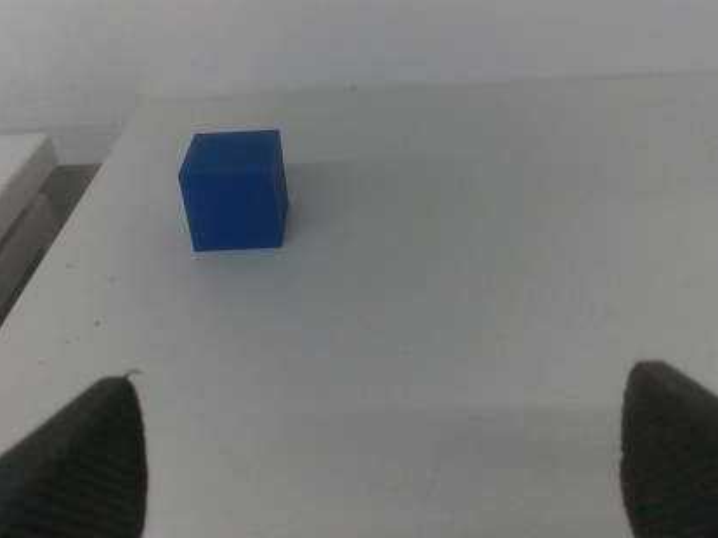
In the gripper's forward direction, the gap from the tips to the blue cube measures 28.9 cm.
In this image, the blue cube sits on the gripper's left.
